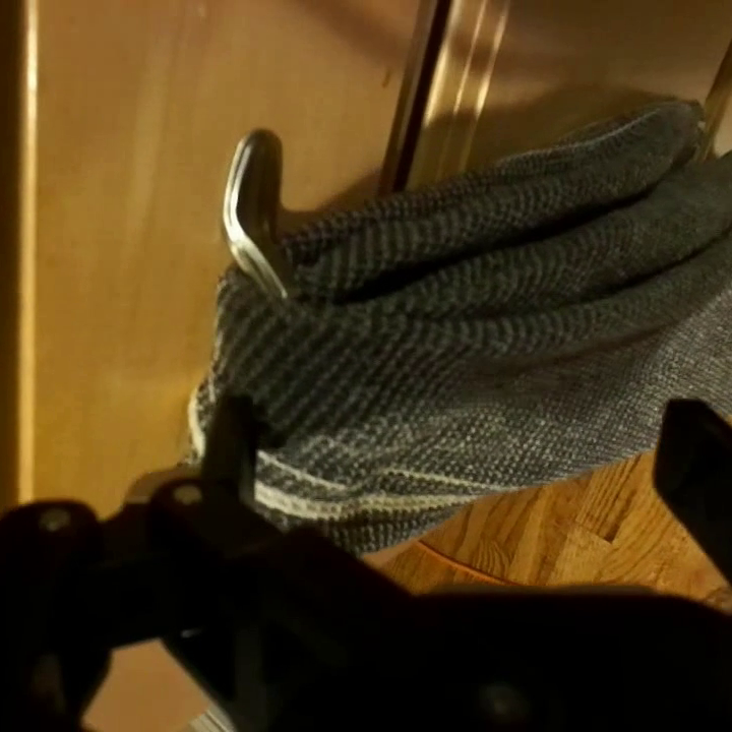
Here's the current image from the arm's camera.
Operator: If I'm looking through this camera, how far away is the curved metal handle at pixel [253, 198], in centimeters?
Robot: 18 centimeters.
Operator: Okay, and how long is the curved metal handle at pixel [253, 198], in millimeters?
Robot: 35 millimeters.
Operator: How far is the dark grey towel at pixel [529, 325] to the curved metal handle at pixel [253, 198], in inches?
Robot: 3 inches.
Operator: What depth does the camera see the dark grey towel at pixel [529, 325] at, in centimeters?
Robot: 20 centimeters.
